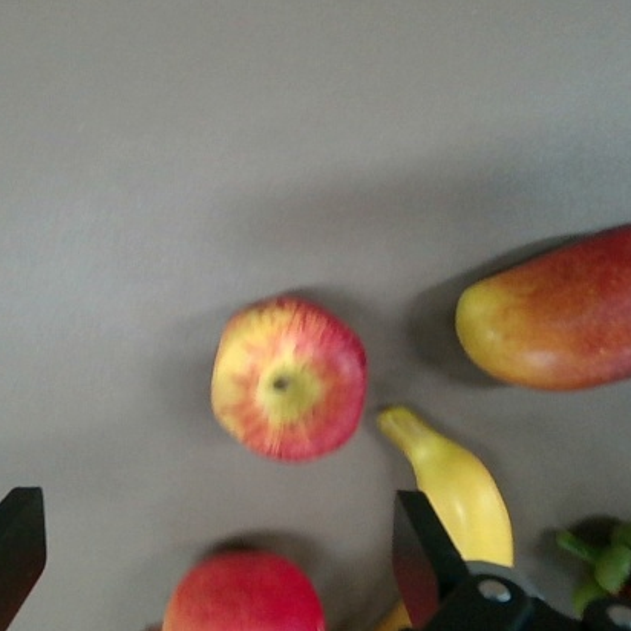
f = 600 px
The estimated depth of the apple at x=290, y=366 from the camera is 25 centimetres.
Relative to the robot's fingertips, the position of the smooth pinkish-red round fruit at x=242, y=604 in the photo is lower.
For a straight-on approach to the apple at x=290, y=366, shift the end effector 2 centimetres to the right and 3 centimetres up.
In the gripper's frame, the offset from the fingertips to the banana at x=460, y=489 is 11 centimetres to the right, 4 centimetres down and 11 centimetres forward.
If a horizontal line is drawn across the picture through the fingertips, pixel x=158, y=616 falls below it.
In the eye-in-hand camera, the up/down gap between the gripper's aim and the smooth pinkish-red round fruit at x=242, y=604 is 8 centimetres down.
